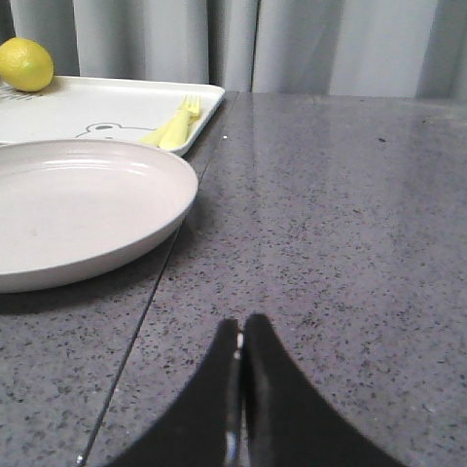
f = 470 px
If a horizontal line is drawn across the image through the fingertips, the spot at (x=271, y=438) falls below it.
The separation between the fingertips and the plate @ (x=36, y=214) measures 25.9 cm.
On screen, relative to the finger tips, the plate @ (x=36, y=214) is higher.
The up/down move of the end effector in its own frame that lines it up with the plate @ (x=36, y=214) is 3.9 cm down.
